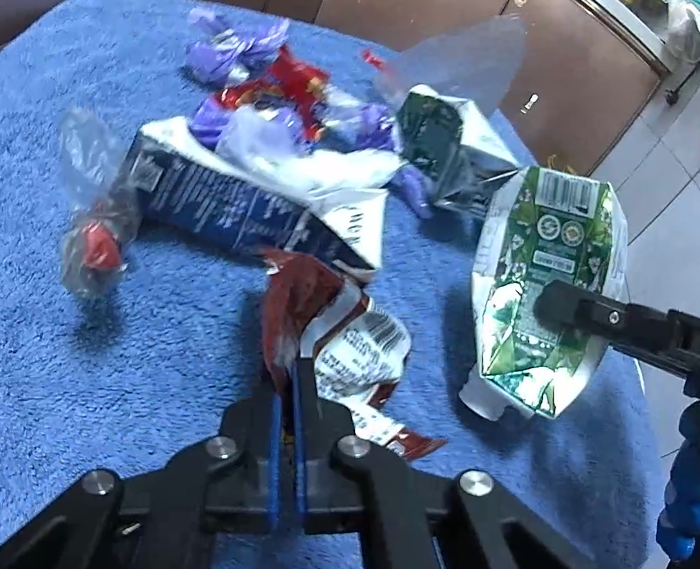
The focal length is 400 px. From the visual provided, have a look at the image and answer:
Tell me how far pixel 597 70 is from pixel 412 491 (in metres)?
1.105

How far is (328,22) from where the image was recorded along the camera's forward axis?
0.944 m

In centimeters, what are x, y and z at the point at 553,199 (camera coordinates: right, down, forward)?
(11.2, -4.4, 19.2)

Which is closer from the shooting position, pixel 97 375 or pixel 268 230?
pixel 97 375

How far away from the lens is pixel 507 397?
174 millimetres

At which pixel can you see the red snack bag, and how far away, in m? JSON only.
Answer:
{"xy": [332, 340], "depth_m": 0.146}

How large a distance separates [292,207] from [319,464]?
125mm

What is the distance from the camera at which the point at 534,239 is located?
0.638 ft

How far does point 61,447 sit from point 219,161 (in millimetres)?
139

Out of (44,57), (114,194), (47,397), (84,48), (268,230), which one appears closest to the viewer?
(47,397)

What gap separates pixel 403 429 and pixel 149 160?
15.2 centimetres

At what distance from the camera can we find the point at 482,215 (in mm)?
245

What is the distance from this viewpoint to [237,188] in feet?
0.546

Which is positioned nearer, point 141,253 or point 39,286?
point 39,286

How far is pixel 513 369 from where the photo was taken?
179 millimetres

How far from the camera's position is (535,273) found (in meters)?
0.191

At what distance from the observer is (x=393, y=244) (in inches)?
9.47

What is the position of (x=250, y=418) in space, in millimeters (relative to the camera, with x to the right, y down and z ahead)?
(-23, 33, 91)
